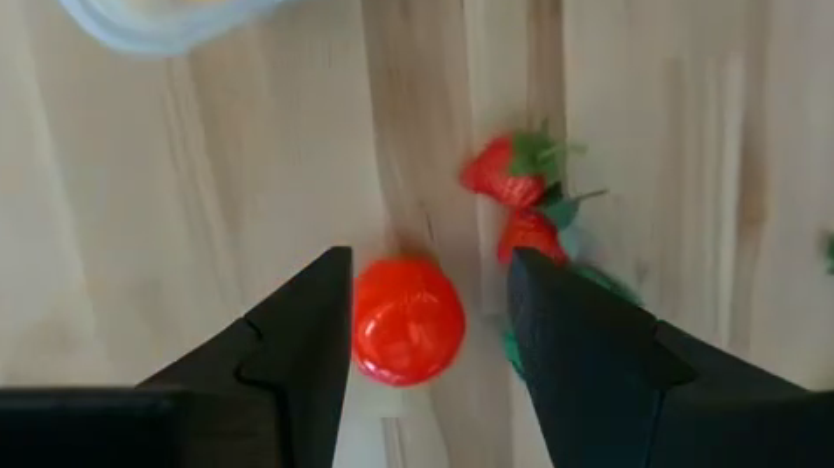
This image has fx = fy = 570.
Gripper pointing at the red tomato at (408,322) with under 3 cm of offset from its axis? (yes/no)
No
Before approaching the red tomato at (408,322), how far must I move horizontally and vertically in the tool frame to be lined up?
0.3 cm left / 8.0 cm down
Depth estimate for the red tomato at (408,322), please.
23.4 cm
